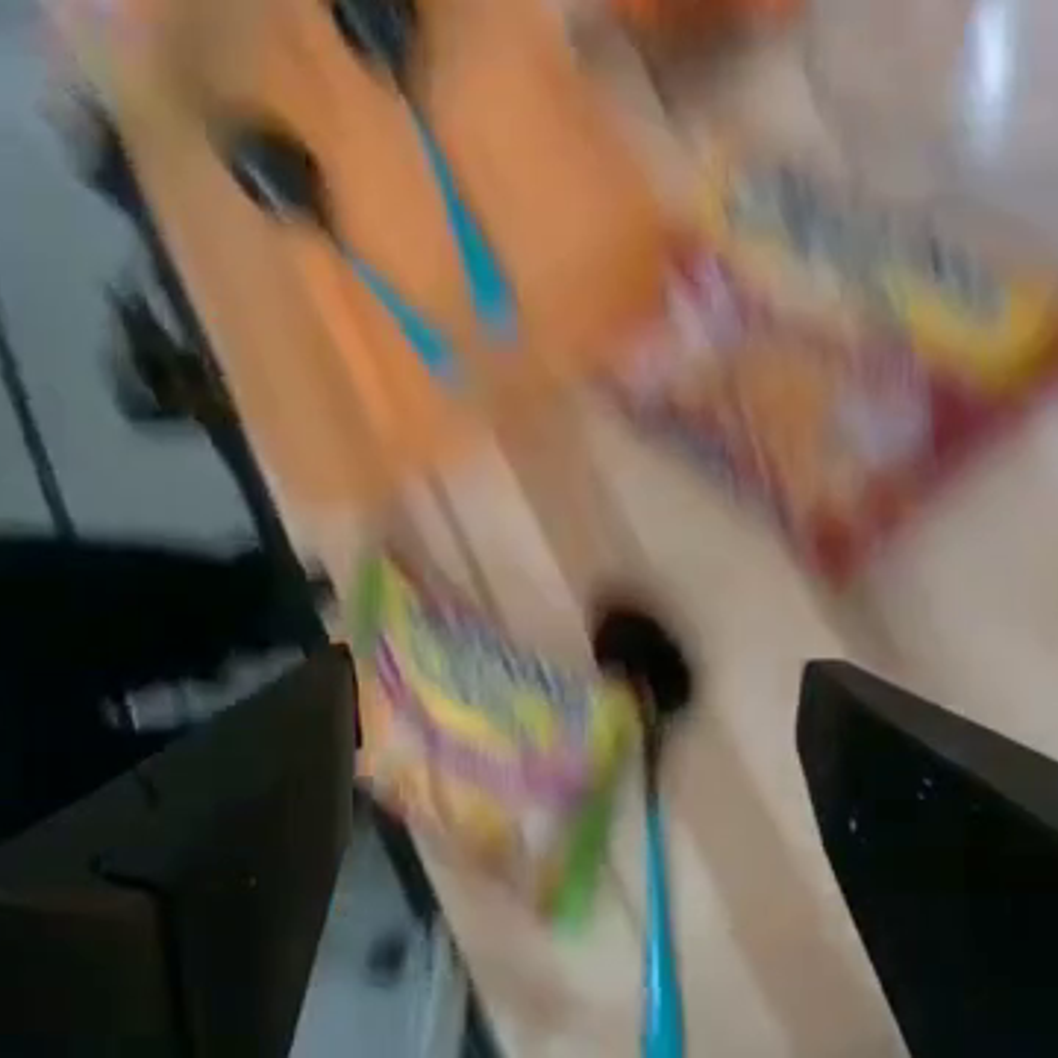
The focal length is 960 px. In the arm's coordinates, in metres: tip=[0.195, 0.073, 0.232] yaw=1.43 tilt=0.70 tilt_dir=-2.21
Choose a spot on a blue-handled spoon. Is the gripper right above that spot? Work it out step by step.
Blue-handled spoon: pixel (648, 765)
Where the gripper would land: (987, 567)
Gap right in the image: about -0.121 m
Gap up in the image: about -0.086 m
Image right, in the arm's axes = (cos(yaw), sin(yaw)) = (cos(1.43), sin(1.43)) = (0.140, 0.990)
Image up, in the arm's axes = (-sin(yaw), cos(yaw)) = (-0.990, 0.140)
Move = gap right * image right + gap up * image up = -0.121 * (0.140, 0.990) + (-0.086) * (-0.990, 0.140) = (0.068, -0.132) m
Goal = tip + move = (0.195, 0.073) + (0.068, -0.132) = (0.263, -0.059) m
Distance to move = sqrt(0.068^2 + (-0.132)^2) = 0.148 m
Lined up (within 0.02 m)? 0.148 >= 0.02, so no
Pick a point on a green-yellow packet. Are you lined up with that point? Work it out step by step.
Green-yellow packet: pixel (480, 721)
Where the gripper would land: (987, 567)
Gap right in the image: about -0.202 m
Gap up in the image: about -0.079 m
Image right, in the arm's axes = (cos(yaw), sin(yaw)) = (cos(1.43), sin(1.43)) = (0.140, 0.990)
Image up, in the arm's axes = (-sin(yaw), cos(yaw)) = (-0.990, 0.140)
Move = gap right * image right + gap up * image up = -0.202 * (0.140, 0.990) + (-0.079) * (-0.990, 0.140) = (0.050, -0.211) m
Goal = tip + move = (0.195, 0.073) + (0.050, -0.211) = (0.245, -0.138) m
Distance to move = sqrt(0.050^2 + (-0.211)^2) = 0.217 m
Lined up (within 0.02 m)? 0.217 >= 0.02, so no
